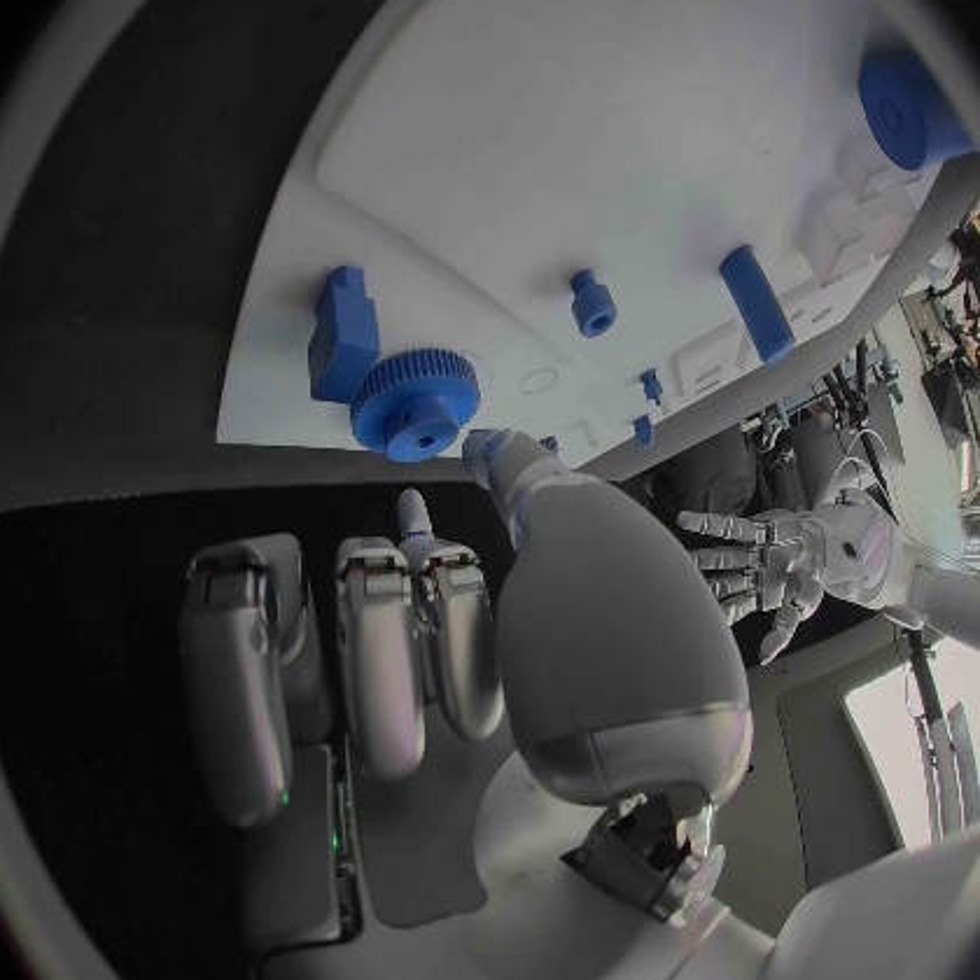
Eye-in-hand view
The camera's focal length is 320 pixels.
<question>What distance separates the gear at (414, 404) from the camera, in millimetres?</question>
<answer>121 millimetres</answer>
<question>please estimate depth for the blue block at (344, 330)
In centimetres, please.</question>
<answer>6.4 centimetres</answer>
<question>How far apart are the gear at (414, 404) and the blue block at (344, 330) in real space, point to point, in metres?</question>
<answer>0.057 metres</answer>
